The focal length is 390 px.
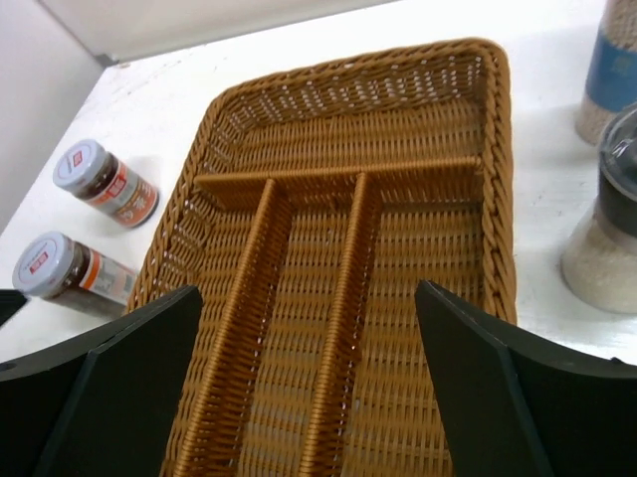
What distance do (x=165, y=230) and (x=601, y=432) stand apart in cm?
35.4

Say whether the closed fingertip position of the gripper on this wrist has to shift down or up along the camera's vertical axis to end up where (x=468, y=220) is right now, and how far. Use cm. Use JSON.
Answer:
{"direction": "up", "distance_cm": 3.6}

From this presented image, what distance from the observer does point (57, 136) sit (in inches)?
28.34

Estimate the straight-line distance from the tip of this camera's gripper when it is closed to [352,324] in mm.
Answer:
141

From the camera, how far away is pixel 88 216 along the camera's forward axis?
52.1 cm

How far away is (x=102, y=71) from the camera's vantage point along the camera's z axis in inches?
31.18

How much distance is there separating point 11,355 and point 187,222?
287 millimetres

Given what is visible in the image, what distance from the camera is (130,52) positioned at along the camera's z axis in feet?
2.421

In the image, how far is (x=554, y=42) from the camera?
36.5cm

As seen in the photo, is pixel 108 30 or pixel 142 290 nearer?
pixel 142 290

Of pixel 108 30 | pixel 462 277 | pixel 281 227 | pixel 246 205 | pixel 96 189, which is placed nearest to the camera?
pixel 462 277

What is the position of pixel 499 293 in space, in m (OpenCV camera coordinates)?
(0.103, 0.030, 0.224)

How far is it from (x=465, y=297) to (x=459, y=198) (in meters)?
0.080

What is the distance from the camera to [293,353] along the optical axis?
1.018ft

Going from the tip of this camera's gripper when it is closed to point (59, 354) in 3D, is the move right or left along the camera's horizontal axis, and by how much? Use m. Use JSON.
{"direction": "left", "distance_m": 0.051}

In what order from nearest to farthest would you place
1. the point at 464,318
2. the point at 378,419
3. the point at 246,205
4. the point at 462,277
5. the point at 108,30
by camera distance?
the point at 464,318 < the point at 378,419 < the point at 462,277 < the point at 246,205 < the point at 108,30

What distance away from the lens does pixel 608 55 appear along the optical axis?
24.3 centimetres

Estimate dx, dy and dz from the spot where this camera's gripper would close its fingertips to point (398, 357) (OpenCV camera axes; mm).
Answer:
(60, 62, 127)

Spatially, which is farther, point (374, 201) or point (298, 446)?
point (374, 201)

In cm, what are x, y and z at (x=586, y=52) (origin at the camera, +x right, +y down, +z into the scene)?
(23.9, -17.0, 34.6)

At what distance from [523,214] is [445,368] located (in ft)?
0.753

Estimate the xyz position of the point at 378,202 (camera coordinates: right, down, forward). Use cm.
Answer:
(4.9, -3.3, 32.5)

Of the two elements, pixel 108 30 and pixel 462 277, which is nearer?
pixel 462 277

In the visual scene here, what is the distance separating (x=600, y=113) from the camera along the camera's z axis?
0.277 metres

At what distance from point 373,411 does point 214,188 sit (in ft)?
0.793

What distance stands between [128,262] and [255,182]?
0.672 ft

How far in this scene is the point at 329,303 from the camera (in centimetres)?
31.7
